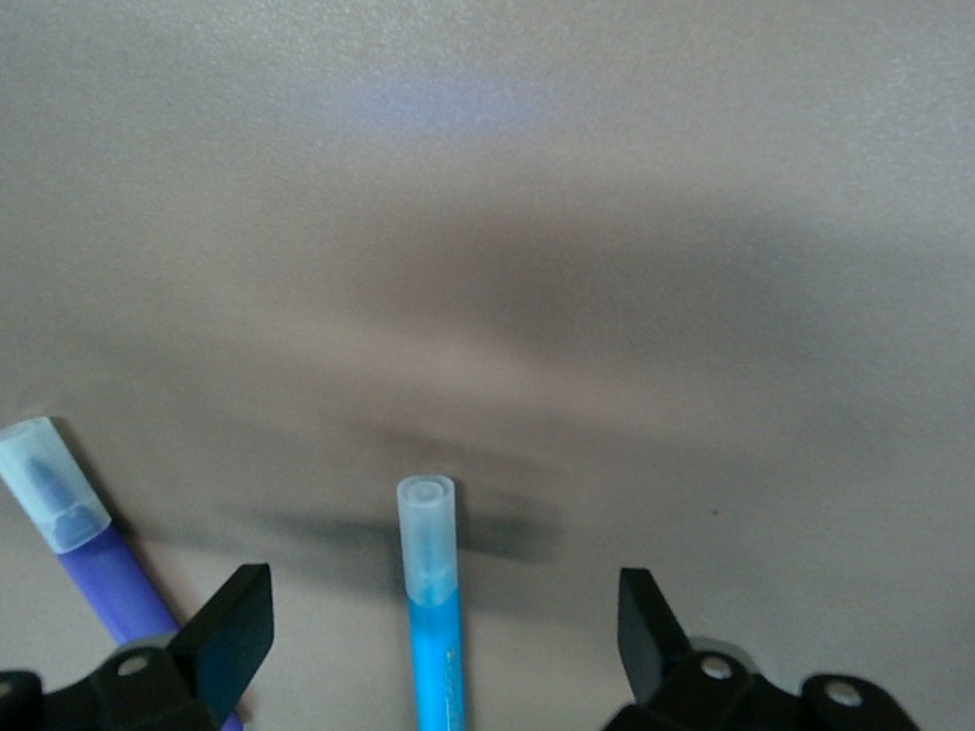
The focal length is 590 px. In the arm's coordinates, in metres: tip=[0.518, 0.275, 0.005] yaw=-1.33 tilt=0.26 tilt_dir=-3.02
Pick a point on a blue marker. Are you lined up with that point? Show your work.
Blue marker: at (436, 640)
Going straight down, the gripper lands at: (453, 575)
Gap right in the picture ≈ -0.005 m
Gap up in the picture ≈ -0.022 m
Picture right, in the arm's axes = (cos(yaw), sin(yaw)) = (cos(-1.33), sin(-1.33)) = (0.238, -0.971)
Picture up, in the arm's axes = (-sin(yaw), cos(yaw)) = (0.971, 0.238)
Move = gap right · picture right + gap up · picture up = -0.005 · (0.238, -0.971) + (-0.022) · (0.971, 0.238) = (-0.023, 0.000) m
New position = tip + move = (0.518, 0.275) + (-0.023, 0.000) = (0.495, 0.275) m
Distance to move = √((-0.023)² + 0.000²) = 0.023 m
Lined up (within 0.02 m)? 0.023 ≥ 0.02, so no
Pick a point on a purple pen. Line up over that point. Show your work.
Purple pen: at (78, 535)
Going straight down, the gripper lands at: (453, 575)
Gap right in the picture ≈ -0.104 m
Gap up in the picture ≈ 0.014 m
Picture right, in the arm's axes = (cos(yaw), sin(yaw)) = (cos(-1.33), sin(-1.33)) = (0.238, -0.971)
Picture up, in the arm's axes = (-sin(yaw), cos(yaw)) = (0.971, 0.238)
Move = gap right · picture right + gap up · picture up = -0.104 · (0.238, -0.971) + 0.014 · (0.971, 0.238) = (-0.011, 0.104) m
New position = tip + move = (0.518, 0.275) + (-0.011, 0.104) = (0.507, 0.379) m
Distance to move = √((-0.011)² + 0.104²) = 0.105 m
Lined up already (within 0.02 m)? 0.105 ≥ 0.02, so no
